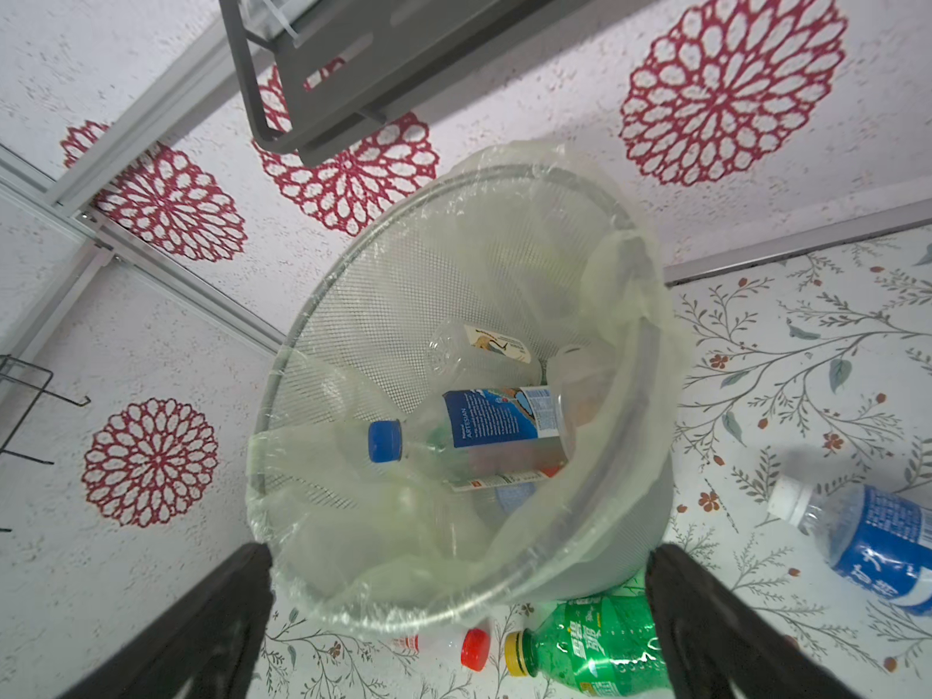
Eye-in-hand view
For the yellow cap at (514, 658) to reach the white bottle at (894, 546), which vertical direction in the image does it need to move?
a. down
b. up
b.
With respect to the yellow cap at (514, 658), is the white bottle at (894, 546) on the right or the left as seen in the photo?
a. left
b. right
b.
